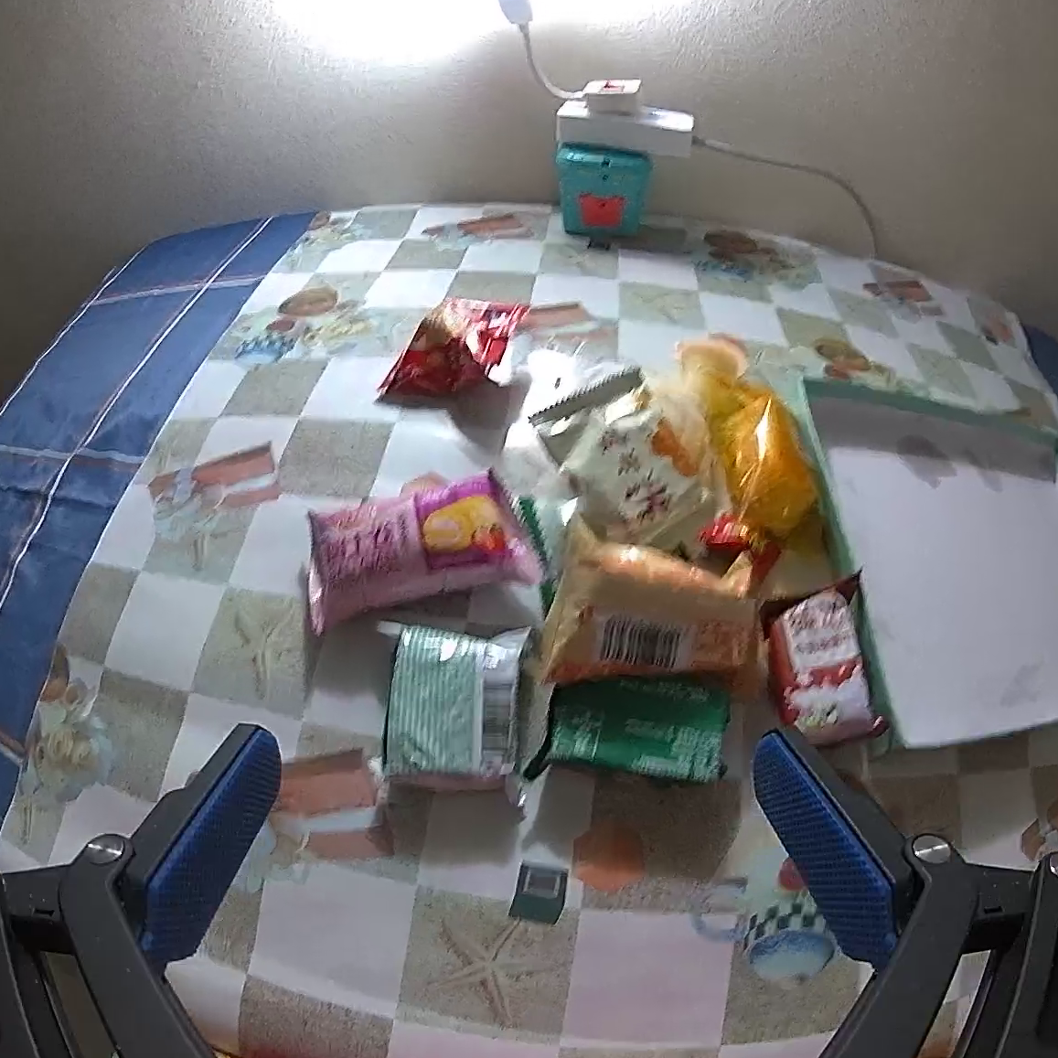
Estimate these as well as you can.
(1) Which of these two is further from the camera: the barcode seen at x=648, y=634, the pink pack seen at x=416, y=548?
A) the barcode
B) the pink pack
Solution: B)
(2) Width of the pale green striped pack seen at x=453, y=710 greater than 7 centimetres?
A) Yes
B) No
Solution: B)
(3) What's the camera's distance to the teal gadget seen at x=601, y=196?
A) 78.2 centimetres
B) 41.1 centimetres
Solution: B)
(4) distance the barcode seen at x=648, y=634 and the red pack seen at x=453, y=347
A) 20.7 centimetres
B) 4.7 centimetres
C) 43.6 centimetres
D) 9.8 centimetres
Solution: A)
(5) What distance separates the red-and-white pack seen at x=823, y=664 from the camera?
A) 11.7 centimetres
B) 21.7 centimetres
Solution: B)
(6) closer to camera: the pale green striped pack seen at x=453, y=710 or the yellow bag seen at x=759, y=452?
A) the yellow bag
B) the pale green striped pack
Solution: B)
